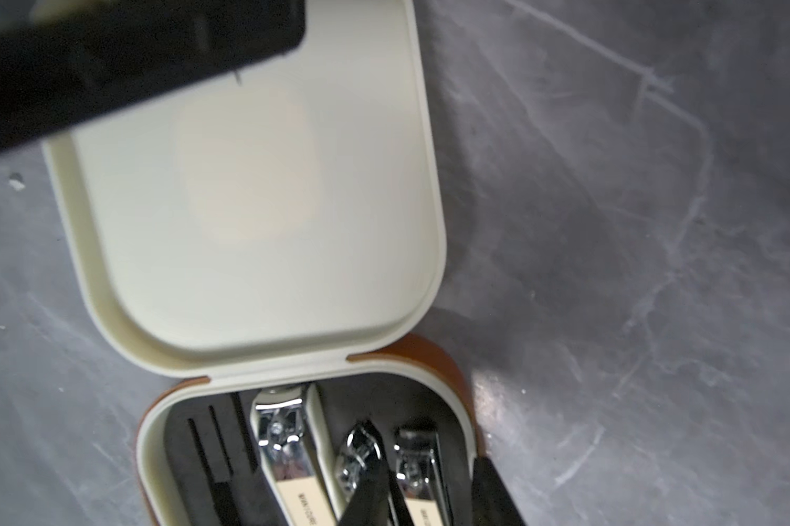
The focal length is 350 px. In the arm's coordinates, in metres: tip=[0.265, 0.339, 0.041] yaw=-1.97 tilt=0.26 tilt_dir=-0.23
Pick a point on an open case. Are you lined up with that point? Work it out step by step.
Open case: at (161, 440)
Going straight down, the gripper lands at: (413, 445)
Gap right in the picture: about -0.083 m
Gap up in the picture: about -0.002 m
Picture right, in the arm's axes = (cos(yaw), sin(yaw)) = (cos(-1.97), sin(-1.97)) = (-0.389, -0.921)
Picture up, in the arm's axes = (-sin(yaw), cos(yaw)) = (0.921, -0.389)
Move = gap right * picture right + gap up * picture up = -0.083 * (-0.389, -0.921) + (-0.002) * (0.921, -0.389) = (0.030, 0.077) m
Target = tip + move = (0.265, 0.339) + (0.030, 0.077) = (0.295, 0.416) m
Distance to move = sqrt(0.030^2 + 0.077^2) = 0.083 m
Lined up (within 0.02 m)? 0.083 >= 0.02, so no
